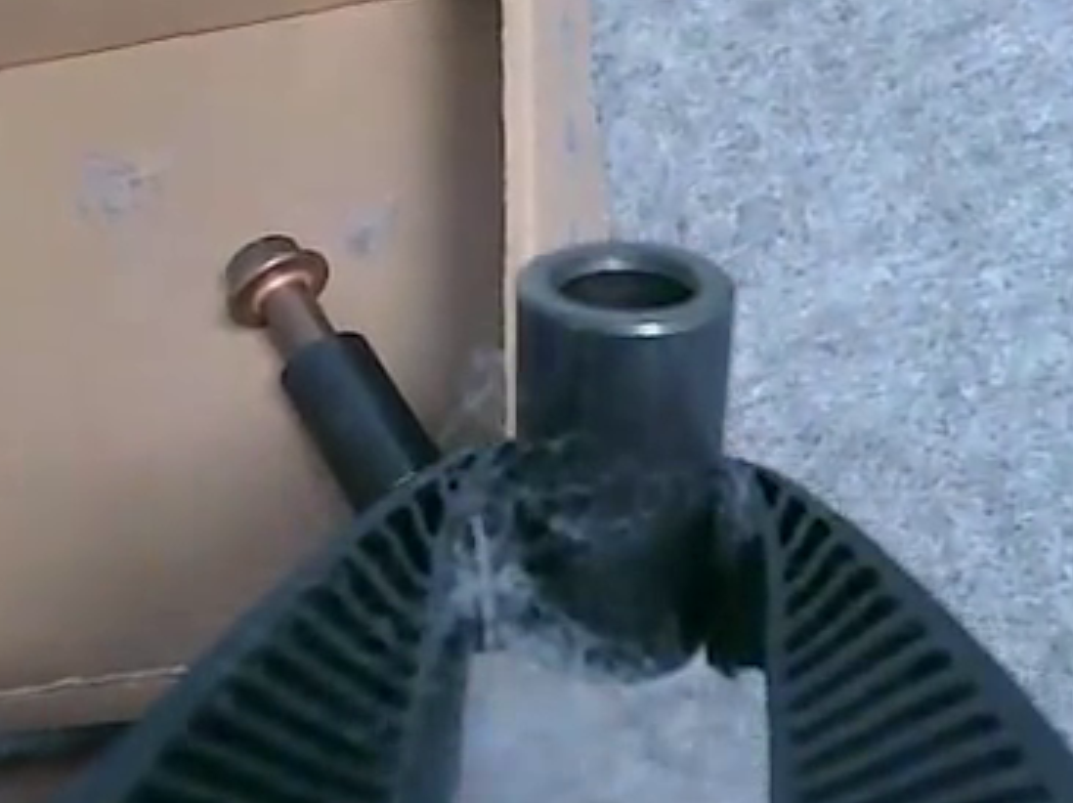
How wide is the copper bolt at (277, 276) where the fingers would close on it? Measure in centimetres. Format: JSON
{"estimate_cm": 1.7}

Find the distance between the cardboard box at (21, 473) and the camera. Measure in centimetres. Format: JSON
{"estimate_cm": 26.4}

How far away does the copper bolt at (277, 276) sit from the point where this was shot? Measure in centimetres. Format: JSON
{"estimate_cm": 25.8}

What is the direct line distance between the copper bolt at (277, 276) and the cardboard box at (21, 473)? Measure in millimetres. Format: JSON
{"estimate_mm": 66}

